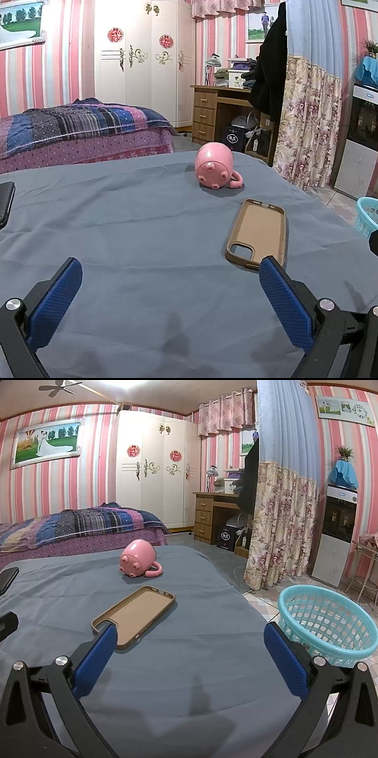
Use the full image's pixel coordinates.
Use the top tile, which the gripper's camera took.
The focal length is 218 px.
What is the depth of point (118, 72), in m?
2.310
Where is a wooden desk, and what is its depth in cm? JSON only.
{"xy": [219, 114], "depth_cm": 231.7}
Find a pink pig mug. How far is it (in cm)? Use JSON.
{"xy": [214, 165], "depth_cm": 38.4}
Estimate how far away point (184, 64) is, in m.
2.786
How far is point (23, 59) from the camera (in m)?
1.951
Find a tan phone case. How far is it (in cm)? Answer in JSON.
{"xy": [258, 232], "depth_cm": 28.9}
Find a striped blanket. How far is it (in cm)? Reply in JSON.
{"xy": [35, 129], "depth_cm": 98.4}
